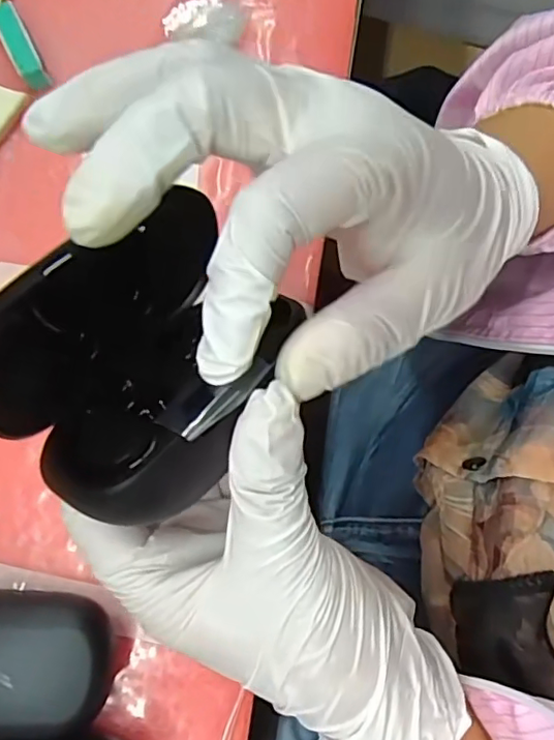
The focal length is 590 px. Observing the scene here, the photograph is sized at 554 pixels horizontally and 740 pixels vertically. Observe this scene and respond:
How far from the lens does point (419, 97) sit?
52.8 cm

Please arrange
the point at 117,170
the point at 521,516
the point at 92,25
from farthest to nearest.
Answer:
the point at 92,25 > the point at 521,516 > the point at 117,170

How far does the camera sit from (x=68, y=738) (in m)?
0.240

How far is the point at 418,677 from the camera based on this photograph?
0.178 m

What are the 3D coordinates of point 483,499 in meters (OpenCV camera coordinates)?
(0.088, 0.055, 0.246)

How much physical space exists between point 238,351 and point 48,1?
0.968ft

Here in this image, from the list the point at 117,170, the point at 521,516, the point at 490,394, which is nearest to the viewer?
the point at 117,170

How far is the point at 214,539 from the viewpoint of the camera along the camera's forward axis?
0.186m

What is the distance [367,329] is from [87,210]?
0.074 m

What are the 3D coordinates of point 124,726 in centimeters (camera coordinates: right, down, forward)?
(-7.0, 16.3, 26.5)

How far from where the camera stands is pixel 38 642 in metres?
0.237

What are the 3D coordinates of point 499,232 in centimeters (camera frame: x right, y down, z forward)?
(6.9, -4.2, 18.1)

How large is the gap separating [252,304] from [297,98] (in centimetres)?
5.7

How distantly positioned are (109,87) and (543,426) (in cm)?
18.7

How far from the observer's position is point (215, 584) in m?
0.168

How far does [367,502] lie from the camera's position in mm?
361

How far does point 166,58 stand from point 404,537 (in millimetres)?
268

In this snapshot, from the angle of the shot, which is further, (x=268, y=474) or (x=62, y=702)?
(x=62, y=702)

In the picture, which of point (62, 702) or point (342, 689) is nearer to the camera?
point (342, 689)

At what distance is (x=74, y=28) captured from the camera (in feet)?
1.089

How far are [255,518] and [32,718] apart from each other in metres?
0.155

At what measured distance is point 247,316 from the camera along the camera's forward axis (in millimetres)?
144

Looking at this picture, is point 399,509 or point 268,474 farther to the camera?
point 399,509
